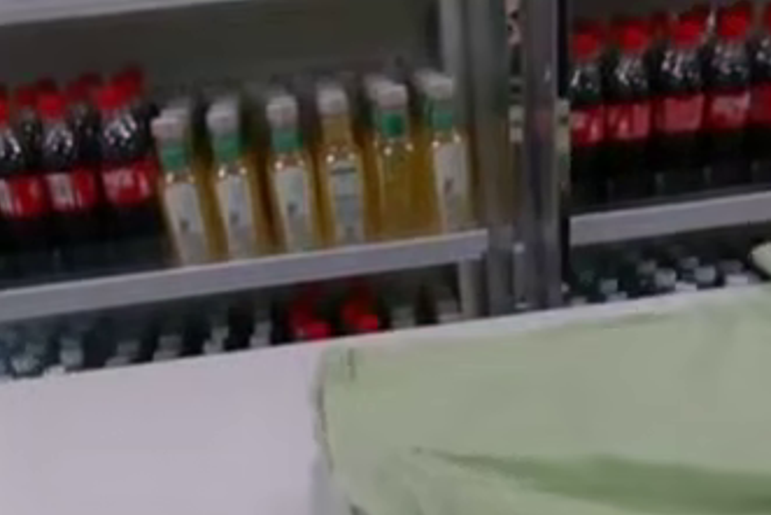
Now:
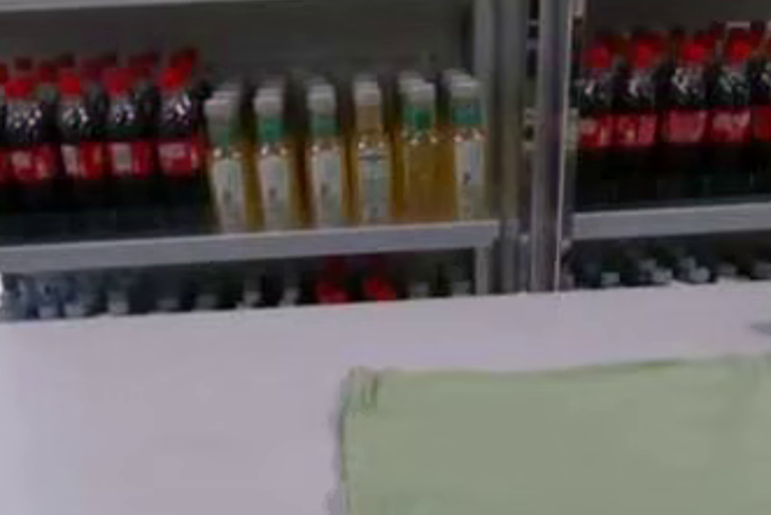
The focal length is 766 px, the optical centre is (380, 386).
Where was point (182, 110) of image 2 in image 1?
[127, 133]
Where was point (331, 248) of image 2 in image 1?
[305, 273]
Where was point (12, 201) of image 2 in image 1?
out of view
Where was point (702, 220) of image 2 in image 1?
[707, 214]
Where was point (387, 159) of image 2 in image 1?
[359, 171]
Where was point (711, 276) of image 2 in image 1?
[717, 274]
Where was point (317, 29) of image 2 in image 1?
[271, 38]
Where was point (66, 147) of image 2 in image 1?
out of view
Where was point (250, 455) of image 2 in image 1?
out of view
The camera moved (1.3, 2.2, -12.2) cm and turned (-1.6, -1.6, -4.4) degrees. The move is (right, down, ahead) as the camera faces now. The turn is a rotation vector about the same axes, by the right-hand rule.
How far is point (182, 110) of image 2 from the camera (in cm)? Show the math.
In image 1: (127, 133)
Lens distortion: small
With the camera's turn undone = (127, 133) rotated by (1.6, 1.6, 4.4) degrees = (169, 93)
Shift in y = 93 − 110 = -17 px
Pixels from centre = 93 − 386 = -293 px
Depth = (focal length × move down − pixels from centre × move ahead) / shift = (766 × 2.2 − (-293) × (-12.2)) / (-17) = (1685.2 − 3574.6) / (-17) = -1889.4 / (-17) = 111.1 cm
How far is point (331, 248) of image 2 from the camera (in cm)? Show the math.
In image 1: (305, 273)
Lens distortion: small
With the camera's turn undone = (305, 273) rotated by (1.6, 1.6, 4.4) degrees = (336, 247)
Shift in x = 336 − 331 = 5 px, too small to triangulate
Estimated depth ≈ 116.9 cm
